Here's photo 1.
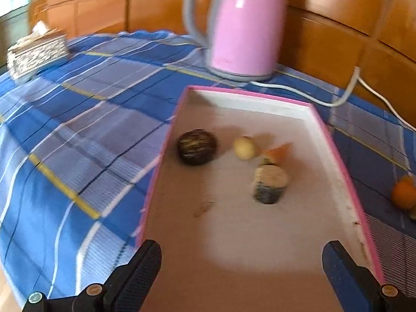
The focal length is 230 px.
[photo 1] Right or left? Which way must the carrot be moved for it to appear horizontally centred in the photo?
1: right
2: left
2
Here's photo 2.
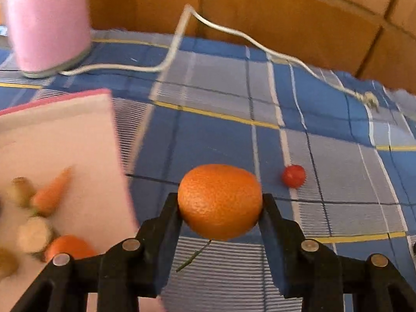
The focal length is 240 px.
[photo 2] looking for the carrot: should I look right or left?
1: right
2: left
2
